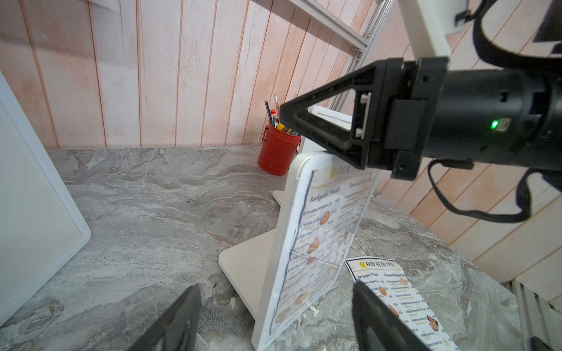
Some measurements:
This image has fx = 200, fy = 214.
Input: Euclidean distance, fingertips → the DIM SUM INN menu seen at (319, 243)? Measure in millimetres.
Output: 120 millimetres.
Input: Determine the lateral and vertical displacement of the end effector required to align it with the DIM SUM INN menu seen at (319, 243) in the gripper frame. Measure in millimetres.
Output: 45 millimetres right / 60 millimetres down.
